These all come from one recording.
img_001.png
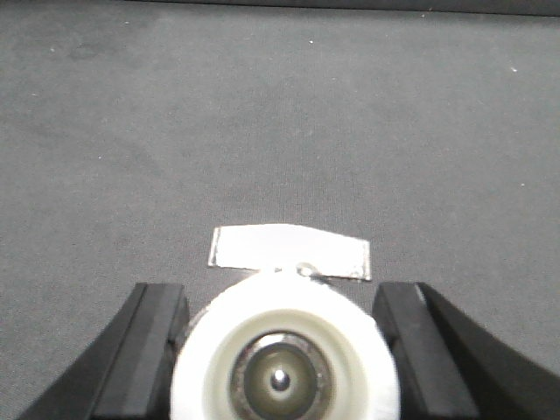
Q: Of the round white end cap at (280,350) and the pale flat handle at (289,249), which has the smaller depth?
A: round white end cap
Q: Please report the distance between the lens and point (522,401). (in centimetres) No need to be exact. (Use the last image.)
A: 6
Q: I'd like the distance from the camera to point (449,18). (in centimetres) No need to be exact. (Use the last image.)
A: 70
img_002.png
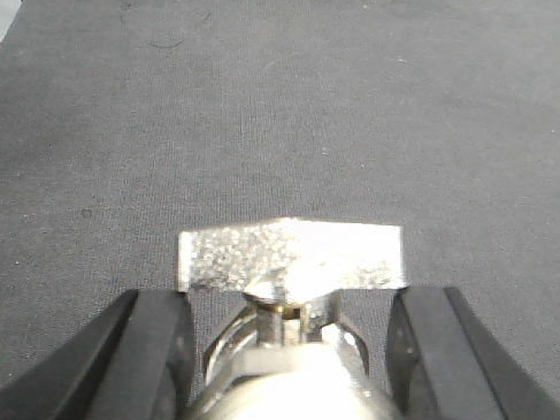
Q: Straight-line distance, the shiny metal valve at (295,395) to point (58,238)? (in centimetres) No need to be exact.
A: 37
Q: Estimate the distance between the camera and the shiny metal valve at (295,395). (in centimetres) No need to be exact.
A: 9
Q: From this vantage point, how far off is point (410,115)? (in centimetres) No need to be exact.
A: 55
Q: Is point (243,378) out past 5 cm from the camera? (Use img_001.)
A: Yes
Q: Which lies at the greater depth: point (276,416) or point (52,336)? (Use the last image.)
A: point (52,336)
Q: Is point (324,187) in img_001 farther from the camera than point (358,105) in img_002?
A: No
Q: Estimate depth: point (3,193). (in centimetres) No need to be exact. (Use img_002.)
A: 45
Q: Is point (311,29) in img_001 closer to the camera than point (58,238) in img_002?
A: No
